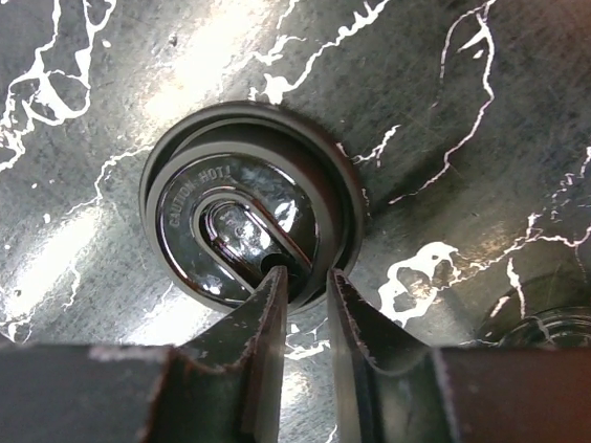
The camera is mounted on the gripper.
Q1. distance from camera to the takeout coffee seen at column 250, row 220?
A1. 5.9 in.

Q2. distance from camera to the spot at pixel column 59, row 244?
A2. 7.5 in.

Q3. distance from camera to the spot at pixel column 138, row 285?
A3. 7.5 in.

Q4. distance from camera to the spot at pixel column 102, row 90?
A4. 6.2 in.

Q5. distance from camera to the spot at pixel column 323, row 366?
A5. 7.5 in.

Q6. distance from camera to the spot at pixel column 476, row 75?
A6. 5.2 in.

